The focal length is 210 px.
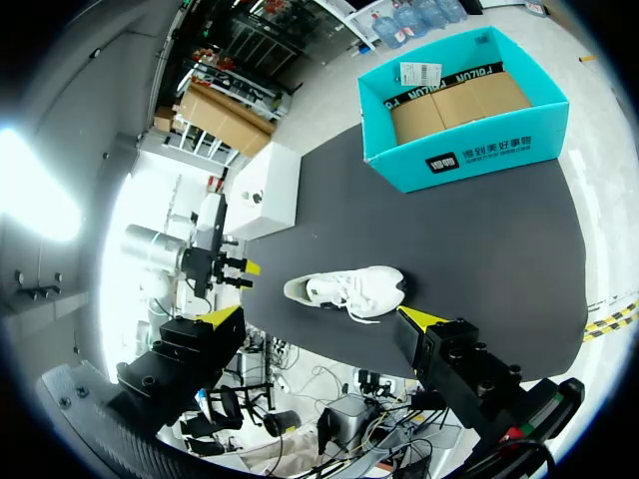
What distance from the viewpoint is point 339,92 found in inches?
83.71

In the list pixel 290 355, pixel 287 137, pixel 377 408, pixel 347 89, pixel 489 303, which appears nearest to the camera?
pixel 489 303

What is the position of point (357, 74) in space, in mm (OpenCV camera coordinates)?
(444, -1934, 1973)

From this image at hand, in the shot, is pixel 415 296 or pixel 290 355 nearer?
pixel 415 296

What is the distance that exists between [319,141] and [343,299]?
2092 mm

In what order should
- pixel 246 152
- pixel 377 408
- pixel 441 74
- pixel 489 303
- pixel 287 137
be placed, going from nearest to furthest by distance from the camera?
pixel 489 303 → pixel 441 74 → pixel 377 408 → pixel 287 137 → pixel 246 152

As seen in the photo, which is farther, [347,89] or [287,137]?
[287,137]

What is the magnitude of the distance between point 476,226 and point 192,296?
4099mm

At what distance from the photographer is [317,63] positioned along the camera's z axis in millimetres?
2900

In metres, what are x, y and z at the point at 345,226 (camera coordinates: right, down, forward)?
(0.067, -0.025, 0.568)

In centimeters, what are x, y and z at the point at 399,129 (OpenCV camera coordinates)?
(20.9, -28.1, 48.2)

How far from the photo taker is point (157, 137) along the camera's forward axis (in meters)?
3.64

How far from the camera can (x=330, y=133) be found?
80.57 inches

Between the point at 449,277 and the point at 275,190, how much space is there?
1.925 ft

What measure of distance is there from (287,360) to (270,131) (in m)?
3.40

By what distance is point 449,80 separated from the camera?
354 mm

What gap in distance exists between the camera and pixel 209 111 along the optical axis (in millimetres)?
2670

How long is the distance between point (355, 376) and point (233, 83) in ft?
12.73

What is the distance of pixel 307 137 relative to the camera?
2383mm

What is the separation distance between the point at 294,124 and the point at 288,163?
2.44 metres

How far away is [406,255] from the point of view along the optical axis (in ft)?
1.38

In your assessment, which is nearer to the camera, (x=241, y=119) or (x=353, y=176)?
(x=353, y=176)

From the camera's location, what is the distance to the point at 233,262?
468 mm
